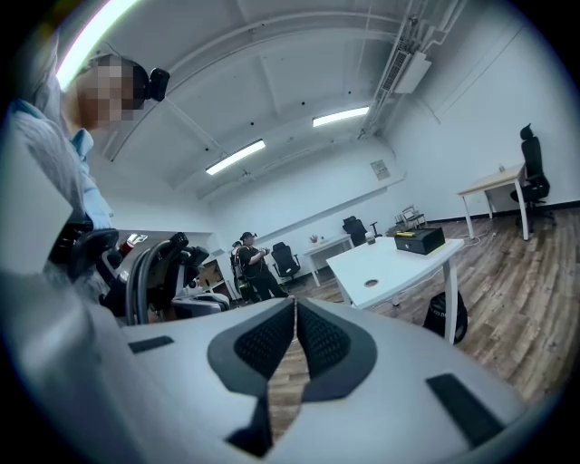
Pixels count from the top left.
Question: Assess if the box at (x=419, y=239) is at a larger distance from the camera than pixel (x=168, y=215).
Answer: no

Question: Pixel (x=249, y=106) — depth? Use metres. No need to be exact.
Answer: approximately 1.84 m

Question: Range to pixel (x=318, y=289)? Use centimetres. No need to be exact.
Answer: approximately 256 cm

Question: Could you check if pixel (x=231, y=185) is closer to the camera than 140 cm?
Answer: no

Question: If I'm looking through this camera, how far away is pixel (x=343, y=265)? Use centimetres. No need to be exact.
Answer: approximately 94 cm

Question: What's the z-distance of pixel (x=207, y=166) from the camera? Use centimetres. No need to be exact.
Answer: approximately 248 cm

